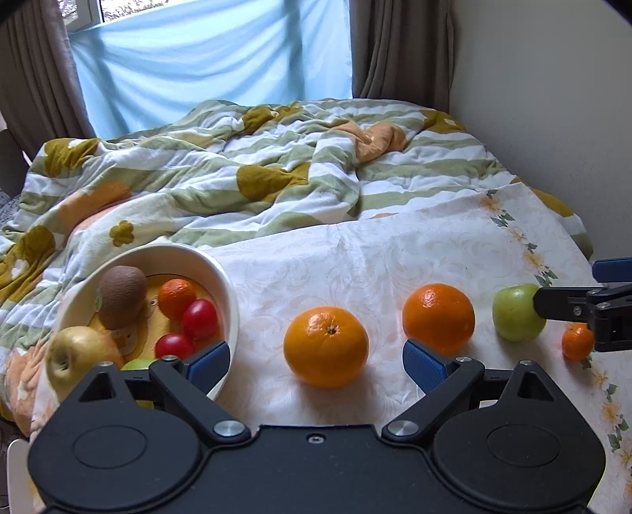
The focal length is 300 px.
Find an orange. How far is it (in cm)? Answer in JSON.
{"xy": [326, 346], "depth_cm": 17.9}
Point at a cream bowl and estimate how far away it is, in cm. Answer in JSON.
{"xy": [231, 301], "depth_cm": 21.2}
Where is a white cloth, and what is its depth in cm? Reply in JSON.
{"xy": [356, 261], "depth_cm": 27.5}
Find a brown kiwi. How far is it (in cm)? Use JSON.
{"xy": [121, 291], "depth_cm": 21.3}
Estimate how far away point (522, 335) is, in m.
0.195
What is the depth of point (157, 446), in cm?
4.9
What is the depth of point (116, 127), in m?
1.087
